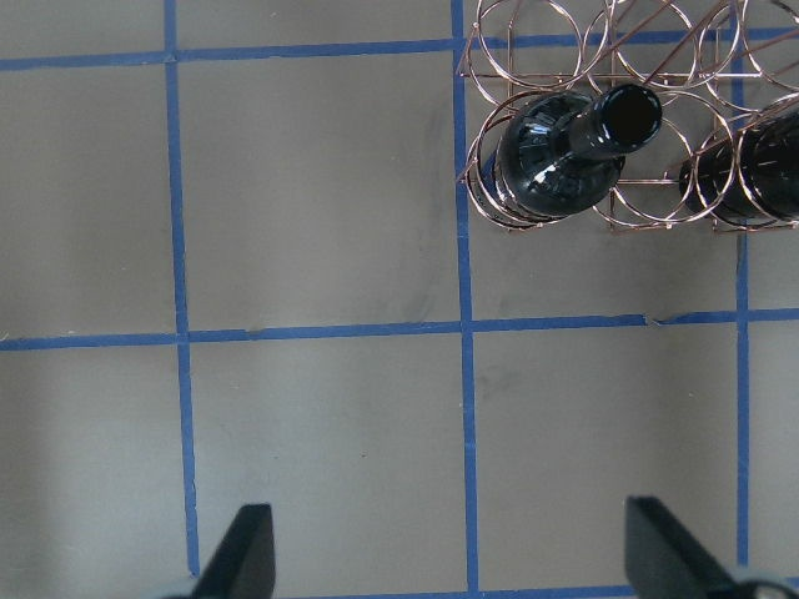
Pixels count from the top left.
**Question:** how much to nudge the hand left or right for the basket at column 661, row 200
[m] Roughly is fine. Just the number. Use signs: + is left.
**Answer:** -0.21

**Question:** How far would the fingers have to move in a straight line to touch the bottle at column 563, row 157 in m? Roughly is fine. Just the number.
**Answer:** 0.21

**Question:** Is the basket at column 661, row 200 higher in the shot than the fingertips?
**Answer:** yes

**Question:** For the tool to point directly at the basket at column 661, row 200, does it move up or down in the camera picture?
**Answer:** up

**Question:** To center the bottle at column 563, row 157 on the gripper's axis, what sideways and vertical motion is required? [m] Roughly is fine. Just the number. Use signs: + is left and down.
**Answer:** -0.07, -0.12

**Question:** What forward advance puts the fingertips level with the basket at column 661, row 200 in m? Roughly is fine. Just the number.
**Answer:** 0.34

